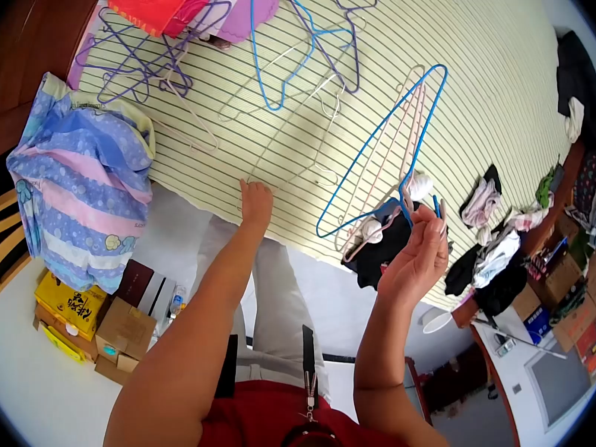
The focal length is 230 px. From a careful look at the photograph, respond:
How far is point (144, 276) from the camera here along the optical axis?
42.70 inches

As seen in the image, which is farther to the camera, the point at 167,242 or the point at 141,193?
the point at 167,242

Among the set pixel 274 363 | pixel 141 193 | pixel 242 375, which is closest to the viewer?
pixel 242 375

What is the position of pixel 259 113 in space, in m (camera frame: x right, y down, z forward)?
(-0.091, -0.263, 0.497)

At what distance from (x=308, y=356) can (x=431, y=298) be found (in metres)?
0.926

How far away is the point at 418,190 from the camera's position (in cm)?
58.0

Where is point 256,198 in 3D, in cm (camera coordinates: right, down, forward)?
(-9.8, -5.9, 53.0)

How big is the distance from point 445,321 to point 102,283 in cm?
269.4

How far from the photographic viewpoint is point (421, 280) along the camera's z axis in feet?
0.742

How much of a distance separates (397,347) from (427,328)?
1.849 m

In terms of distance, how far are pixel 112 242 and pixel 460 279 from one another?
57.71 inches

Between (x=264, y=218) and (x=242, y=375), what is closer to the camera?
(x=242, y=375)

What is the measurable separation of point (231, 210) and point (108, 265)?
51.8cm

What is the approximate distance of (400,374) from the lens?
29.3cm

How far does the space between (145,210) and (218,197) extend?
0.275 meters

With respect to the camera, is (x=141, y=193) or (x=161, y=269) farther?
(x=161, y=269)

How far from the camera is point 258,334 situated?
54.3 centimetres

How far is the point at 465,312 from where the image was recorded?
3.475ft

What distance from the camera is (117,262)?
630 mm

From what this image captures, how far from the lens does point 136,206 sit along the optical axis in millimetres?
607

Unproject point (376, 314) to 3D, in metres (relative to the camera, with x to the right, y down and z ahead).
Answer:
(0.108, 0.126, 0.284)

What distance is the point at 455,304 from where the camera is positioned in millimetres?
1098

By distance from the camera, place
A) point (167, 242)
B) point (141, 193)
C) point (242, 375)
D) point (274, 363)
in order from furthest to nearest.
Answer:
point (167, 242)
point (141, 193)
point (274, 363)
point (242, 375)
